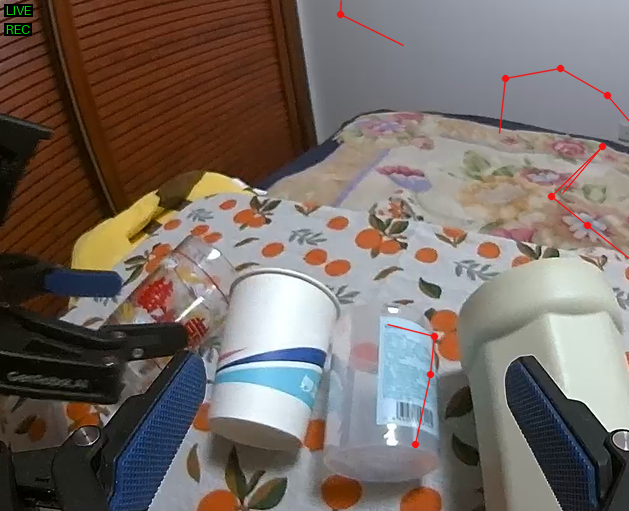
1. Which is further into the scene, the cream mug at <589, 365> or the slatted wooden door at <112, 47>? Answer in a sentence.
Comparing the slatted wooden door at <112, 47> and the cream mug at <589, 365>, the more distant object is the slatted wooden door.
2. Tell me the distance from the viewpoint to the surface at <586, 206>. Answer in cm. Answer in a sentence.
From the viewpoint of this photo, the surface at <586, 206> is 75.1 centimeters away.
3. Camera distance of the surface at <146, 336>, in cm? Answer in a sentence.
The camera sees the surface at <146, 336> at a depth of 18.5 centimeters.
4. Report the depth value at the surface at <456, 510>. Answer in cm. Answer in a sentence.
The surface at <456, 510> sits 15.5 centimeters from the camera.
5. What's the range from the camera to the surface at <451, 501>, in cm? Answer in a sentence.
Measured from the camera, the surface at <451, 501> is 16.0 centimeters away.
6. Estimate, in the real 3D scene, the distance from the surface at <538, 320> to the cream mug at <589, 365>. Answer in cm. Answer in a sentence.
The distance separating the surface at <538, 320> and the cream mug at <589, 365> is roughly 3.0 centimeters.
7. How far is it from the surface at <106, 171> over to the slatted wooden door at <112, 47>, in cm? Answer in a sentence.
The straight-line distance between the surface at <106, 171> and the slatted wooden door at <112, 47> is 25.7 centimeters.
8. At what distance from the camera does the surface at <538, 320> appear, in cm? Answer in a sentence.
The surface at <538, 320> lies at roughly 14.3 centimeters from the camera.
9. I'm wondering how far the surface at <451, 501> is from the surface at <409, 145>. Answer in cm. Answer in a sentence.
The distance separating the surface at <409, 145> and the surface at <451, 501> is roughly 103.3 centimeters.
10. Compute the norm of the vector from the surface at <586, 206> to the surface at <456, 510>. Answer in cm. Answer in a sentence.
The surface at <586, 206> and the surface at <456, 510> sit about 85.4 centimeters from each other.
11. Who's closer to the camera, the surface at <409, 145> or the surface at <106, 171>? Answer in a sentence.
When the surface at <409, 145> and the surface at <106, 171> are compared by distance to the camera, the closer is the surface at <106, 171>.
